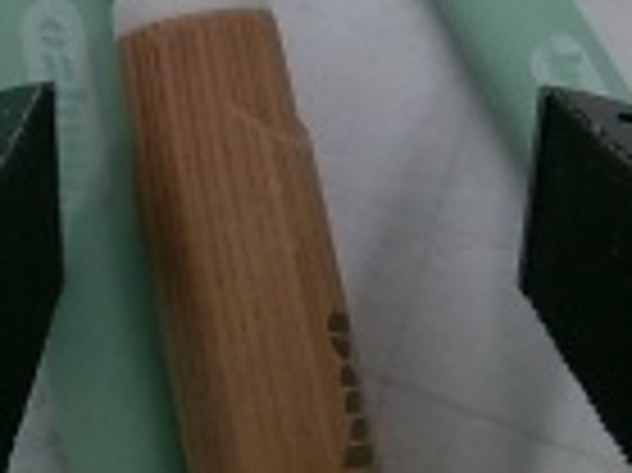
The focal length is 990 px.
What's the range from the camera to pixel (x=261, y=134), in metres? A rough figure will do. 0.10
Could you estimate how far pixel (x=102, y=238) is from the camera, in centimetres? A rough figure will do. 11
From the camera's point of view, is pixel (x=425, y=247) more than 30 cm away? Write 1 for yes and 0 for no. 0
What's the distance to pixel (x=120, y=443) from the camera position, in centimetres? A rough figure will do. 11
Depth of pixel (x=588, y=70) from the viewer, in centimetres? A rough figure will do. 12
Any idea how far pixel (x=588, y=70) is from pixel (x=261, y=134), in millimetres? 45
